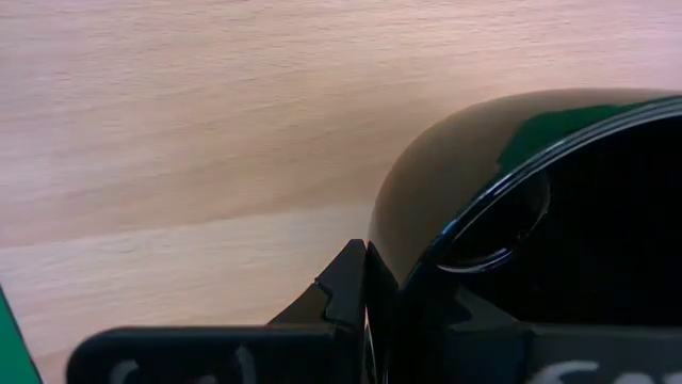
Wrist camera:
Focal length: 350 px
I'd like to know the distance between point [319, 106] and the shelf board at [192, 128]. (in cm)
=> 5.7
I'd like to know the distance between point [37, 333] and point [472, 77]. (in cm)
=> 24.9
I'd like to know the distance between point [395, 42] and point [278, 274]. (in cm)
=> 12.7
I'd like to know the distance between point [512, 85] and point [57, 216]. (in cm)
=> 22.3
